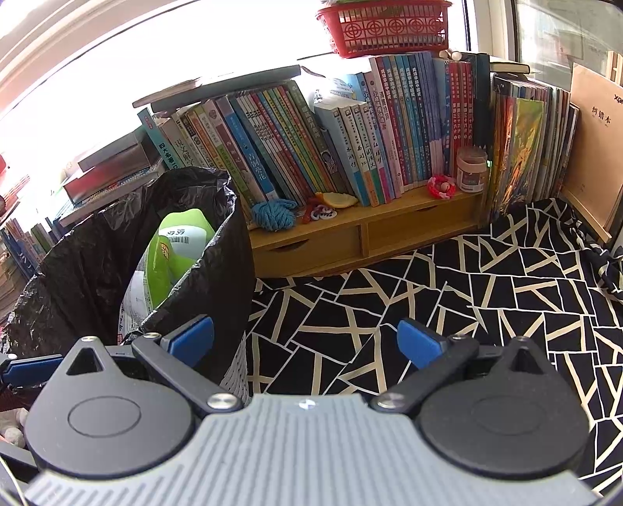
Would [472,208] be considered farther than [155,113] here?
Yes

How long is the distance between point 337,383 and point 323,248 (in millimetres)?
212

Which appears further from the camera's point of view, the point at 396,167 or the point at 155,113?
the point at 396,167

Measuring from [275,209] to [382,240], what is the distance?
184 mm

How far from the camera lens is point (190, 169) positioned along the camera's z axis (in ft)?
0.938

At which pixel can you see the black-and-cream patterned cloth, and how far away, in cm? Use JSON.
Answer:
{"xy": [448, 296], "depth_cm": 39.5}

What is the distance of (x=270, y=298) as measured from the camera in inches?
17.84

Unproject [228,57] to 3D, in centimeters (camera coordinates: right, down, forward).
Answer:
(-16.3, -38.9, 48.6)

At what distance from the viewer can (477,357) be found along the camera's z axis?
0.070 m

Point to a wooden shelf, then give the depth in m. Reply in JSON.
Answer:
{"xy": [351, 234], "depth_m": 0.454}

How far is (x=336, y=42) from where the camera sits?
0.353 meters

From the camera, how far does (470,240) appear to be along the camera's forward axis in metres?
0.453

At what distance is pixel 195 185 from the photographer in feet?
0.954

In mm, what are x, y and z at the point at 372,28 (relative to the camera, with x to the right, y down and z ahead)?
(94, -318, 326)

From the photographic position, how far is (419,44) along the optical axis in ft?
1.117

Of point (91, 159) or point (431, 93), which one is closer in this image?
point (91, 159)

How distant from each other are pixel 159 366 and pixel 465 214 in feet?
1.739

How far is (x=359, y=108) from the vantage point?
0.354 m

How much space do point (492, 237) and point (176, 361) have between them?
20.47 inches
